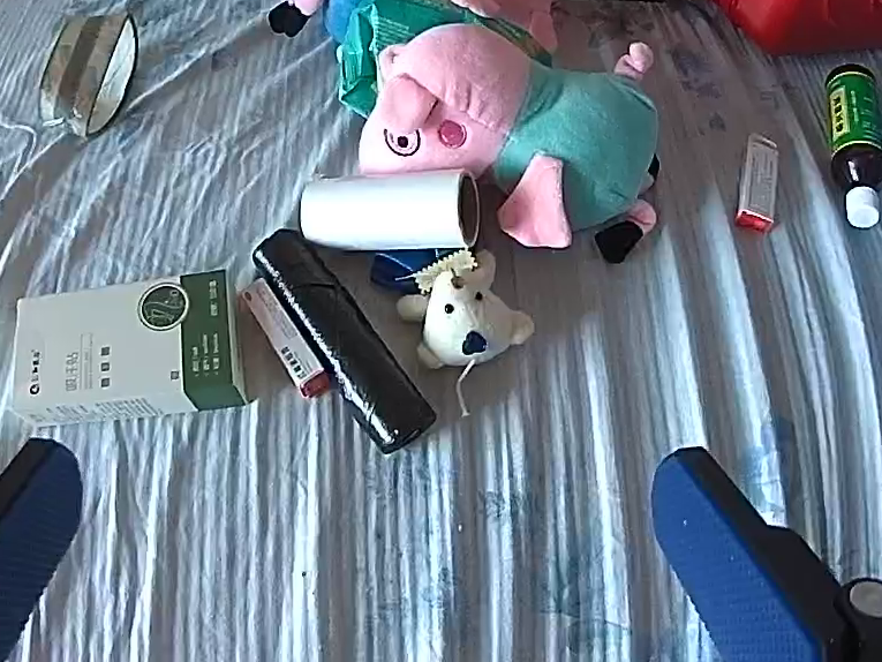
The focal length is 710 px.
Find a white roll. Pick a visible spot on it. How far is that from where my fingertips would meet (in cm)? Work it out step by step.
Where the fingertips would meet: at (358, 431), depth: about 13.1 cm
White roll: at (391, 211), depth: about 40.7 cm
Ahead = object depth - fingertip depth = 40.7 - 13.1 = 27.6 cm
Right of the fingertips: about 1.8 cm
Down from the fingertips: about -5.5 cm
Total distance = sqrt(ahead^2 + right^2 + down^2) = sqrt(27.6^2 + 1.8^2 + (-5.5)^2) = 28.2 cm
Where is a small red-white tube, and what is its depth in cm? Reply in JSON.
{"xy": [756, 182], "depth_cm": 45.6}
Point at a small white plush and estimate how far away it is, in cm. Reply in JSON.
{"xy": [466, 326], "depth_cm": 38.9}
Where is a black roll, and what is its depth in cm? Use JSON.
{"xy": [345, 344], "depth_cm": 39.7}
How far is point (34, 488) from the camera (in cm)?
9.2
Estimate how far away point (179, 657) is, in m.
0.330
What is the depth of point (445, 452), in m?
0.385
